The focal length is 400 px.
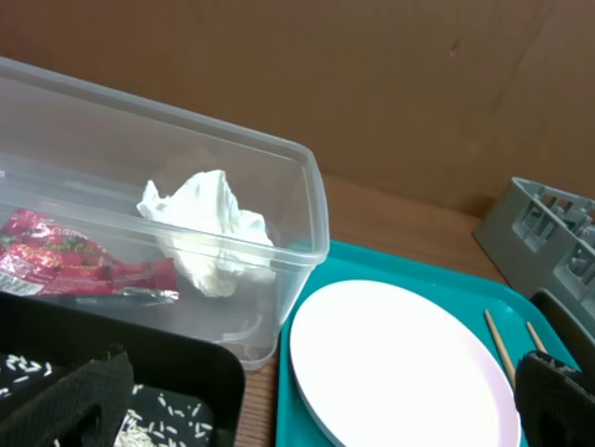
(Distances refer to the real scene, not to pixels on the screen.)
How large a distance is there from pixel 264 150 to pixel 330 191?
0.210 m

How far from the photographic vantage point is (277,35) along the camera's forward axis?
1.718ft

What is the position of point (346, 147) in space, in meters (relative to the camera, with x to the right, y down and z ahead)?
(0.075, -0.115, 0.605)

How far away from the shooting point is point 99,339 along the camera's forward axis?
0.242 m

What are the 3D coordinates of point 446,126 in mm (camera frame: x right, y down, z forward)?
(224, -146, 588)

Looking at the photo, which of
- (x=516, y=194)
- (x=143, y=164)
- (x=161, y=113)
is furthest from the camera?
(x=516, y=194)

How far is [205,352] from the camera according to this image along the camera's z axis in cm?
24.1

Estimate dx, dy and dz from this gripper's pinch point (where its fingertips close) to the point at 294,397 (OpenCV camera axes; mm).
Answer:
(-8, 84, 178)

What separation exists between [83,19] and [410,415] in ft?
1.891

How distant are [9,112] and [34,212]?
0.200m

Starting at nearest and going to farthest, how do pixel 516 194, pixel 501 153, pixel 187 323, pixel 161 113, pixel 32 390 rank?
pixel 32 390 < pixel 187 323 < pixel 161 113 < pixel 516 194 < pixel 501 153

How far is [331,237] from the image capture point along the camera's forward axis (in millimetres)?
475

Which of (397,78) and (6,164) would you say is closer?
(6,164)

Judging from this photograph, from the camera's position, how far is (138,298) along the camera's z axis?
0.815ft

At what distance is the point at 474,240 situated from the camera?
23.27 inches

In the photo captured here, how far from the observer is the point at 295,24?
0.516 m

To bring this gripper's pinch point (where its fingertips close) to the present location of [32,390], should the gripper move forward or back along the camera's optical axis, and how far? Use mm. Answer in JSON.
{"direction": "back", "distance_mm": 23}

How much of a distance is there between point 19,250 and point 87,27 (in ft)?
1.283

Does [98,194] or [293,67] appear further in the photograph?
[293,67]

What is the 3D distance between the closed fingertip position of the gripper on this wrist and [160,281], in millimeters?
171

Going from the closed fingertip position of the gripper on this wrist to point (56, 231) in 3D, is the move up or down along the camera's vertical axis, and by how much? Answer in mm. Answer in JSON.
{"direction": "up", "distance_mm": 30}

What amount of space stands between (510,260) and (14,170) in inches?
22.35

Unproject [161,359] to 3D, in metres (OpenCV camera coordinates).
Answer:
(-0.080, 0.081, 0.245)

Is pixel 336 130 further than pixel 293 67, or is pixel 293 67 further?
pixel 336 130

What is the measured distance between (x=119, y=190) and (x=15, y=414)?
0.367m

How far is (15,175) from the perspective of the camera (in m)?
0.384

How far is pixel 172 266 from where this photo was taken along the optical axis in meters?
0.236
